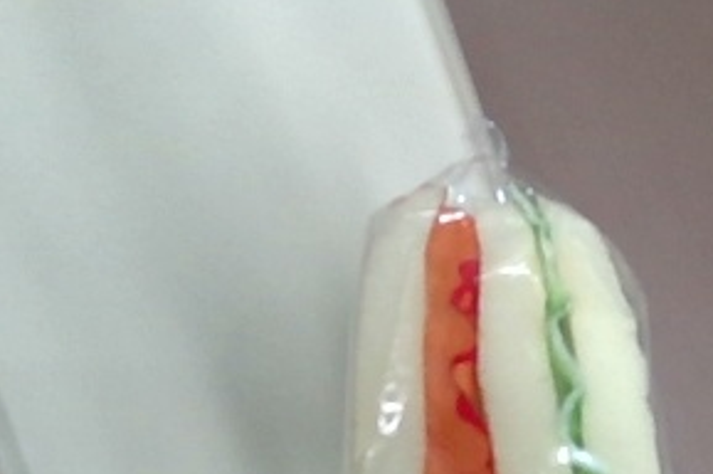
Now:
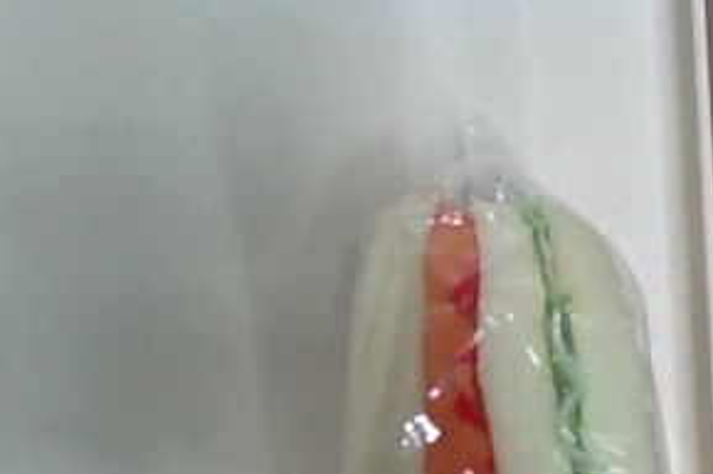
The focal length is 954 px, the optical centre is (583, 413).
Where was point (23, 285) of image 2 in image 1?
[165, 292]
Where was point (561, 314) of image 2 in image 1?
moved
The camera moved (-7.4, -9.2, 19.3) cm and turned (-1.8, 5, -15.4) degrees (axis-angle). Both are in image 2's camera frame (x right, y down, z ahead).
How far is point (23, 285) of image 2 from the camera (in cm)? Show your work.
Match in image 1: (165, 292)
Lens distortion: small
Without the rotation = (165, 292) rotated by (1.8, -5, 15.4) degrees = (114, 132)
Parallax in y = 132 - 285 = -153 px
Pixels from centre = 132 - 413 = -281 px
Depth = (focal length · move down - pixels from centre · move ahead) / parallax = (954 · (-9.2) - (-281) · 19.3) / (-153) = (-8776.8 - (-5423.3)) / (-153) = -3353.5 / (-153) = 21.9 cm
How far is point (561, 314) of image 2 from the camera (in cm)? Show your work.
Match in image 1: it moved, so can't triangulate
Estimated depth ≈ 17.7 cm
